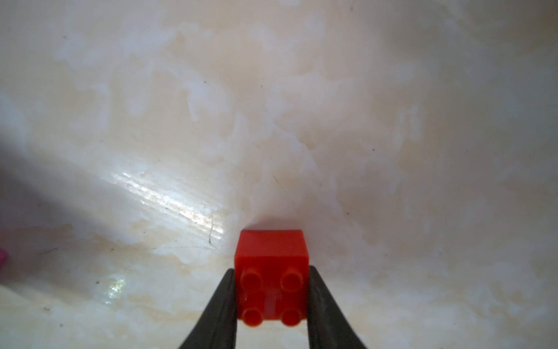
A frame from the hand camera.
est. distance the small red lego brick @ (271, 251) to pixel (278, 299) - 19 mm
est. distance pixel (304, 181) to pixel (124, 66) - 95 mm
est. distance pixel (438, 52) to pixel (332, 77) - 48 mm
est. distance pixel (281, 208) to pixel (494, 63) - 115 mm
